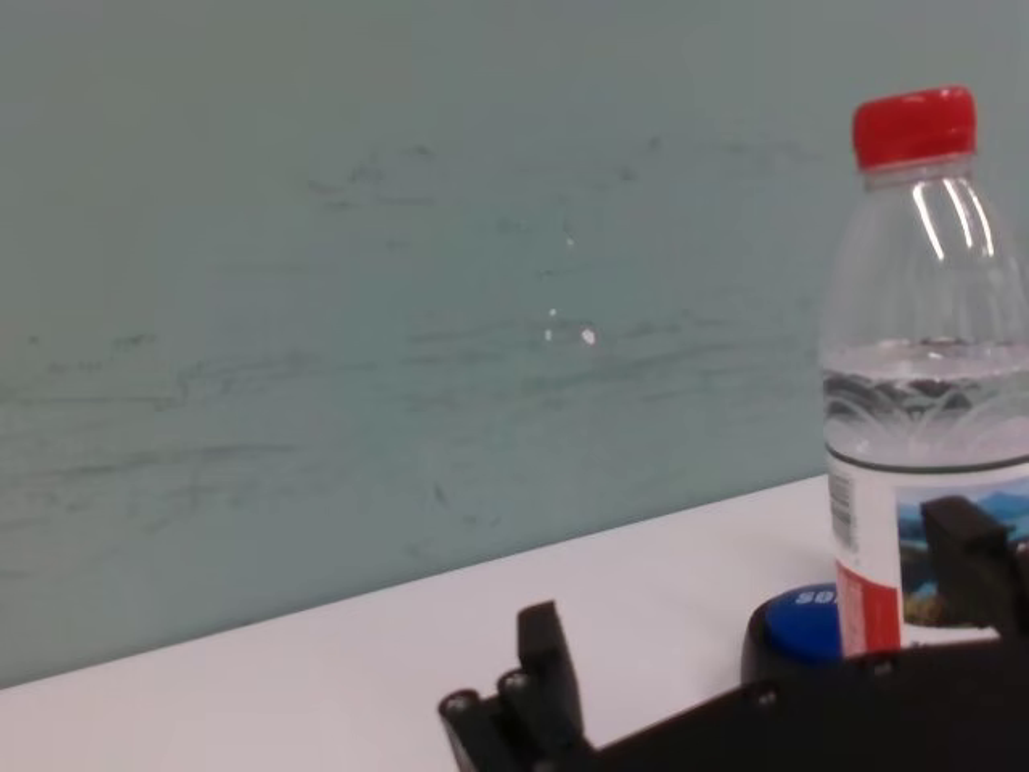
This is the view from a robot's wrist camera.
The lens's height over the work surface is 0.22 metres.
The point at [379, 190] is 0.22 metres above the work surface.
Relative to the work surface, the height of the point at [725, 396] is 0.07 metres.
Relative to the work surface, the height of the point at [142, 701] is 0.00 metres.
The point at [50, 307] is 0.18 metres above the work surface.
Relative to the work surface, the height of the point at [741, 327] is 0.11 metres.
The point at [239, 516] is 0.06 metres above the work surface.
